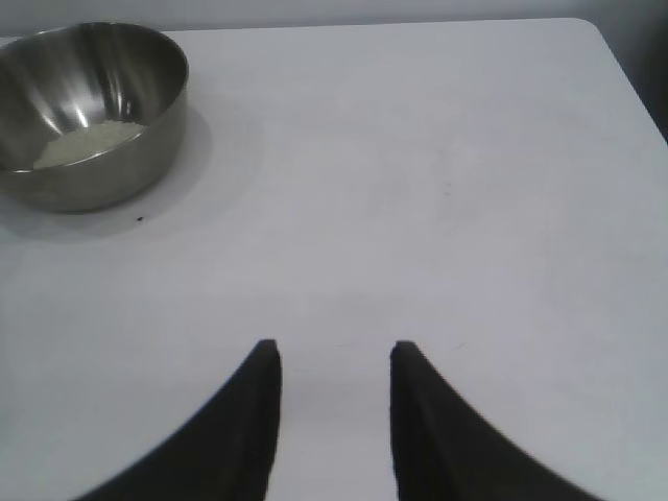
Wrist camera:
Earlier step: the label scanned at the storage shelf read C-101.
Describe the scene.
A metal bowl with some pale, grainy contents sits at the upper left of a plain white surface. Two dark gripper fingers reach in from the bottom edge. The rest of the surface is mostly empty.
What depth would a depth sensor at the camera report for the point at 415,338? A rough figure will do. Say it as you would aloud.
three hundred seventy-one millimetres
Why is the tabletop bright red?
It isn't red; it's white.
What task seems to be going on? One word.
Cooking
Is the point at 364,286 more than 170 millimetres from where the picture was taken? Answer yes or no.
yes
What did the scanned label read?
The scanned label read C-101.
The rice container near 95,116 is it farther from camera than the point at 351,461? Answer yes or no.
yes
